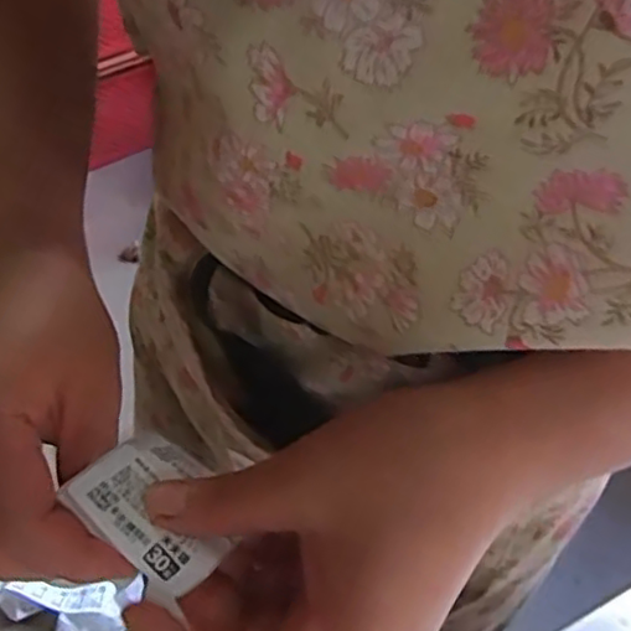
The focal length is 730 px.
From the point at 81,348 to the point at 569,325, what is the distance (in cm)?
15.7

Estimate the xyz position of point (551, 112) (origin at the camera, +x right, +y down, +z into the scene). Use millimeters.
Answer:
(50, -44, 161)

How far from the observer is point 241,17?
0.564ft

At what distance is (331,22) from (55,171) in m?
0.175

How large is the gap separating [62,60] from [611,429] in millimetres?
264

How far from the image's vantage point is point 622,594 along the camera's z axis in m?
0.411

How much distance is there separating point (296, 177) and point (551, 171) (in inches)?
2.64

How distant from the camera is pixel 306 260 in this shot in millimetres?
249

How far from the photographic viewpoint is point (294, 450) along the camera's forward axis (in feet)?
0.764

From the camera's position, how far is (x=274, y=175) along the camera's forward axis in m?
0.207

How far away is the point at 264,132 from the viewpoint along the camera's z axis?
0.191 m

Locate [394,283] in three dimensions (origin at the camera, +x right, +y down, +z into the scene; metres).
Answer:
(0.024, -0.010, 0.229)

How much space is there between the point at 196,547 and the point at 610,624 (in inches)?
10.32

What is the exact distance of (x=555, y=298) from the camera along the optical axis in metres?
0.196

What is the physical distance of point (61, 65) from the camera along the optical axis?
0.314 metres

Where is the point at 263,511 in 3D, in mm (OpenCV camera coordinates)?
(-17, 59, 226)

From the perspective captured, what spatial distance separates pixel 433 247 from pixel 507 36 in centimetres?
7.3

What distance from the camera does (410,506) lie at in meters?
0.211
